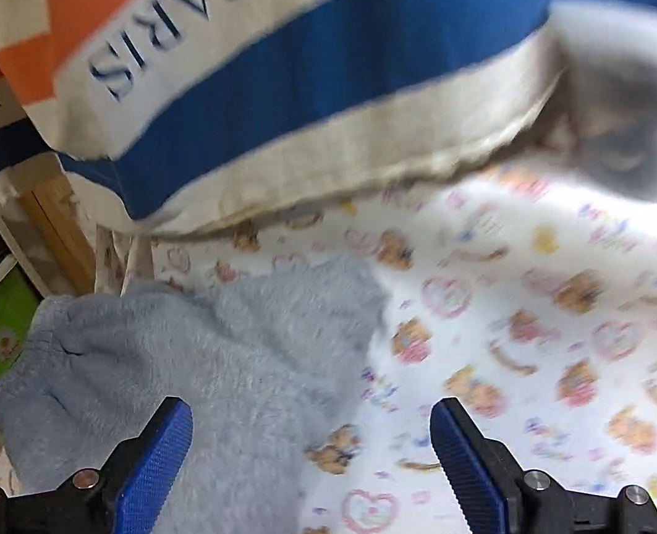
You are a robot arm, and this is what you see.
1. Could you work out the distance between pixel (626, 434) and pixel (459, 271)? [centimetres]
roughly 18.1 cm
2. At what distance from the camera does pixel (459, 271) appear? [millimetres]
Pixel (459, 271) sits about 243 mm away.
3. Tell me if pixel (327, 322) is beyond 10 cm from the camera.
yes
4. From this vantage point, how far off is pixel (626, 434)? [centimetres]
That's 19.2 cm.
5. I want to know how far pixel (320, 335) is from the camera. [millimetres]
233 mm or so.
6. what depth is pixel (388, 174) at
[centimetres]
Looks like 22.2 cm.
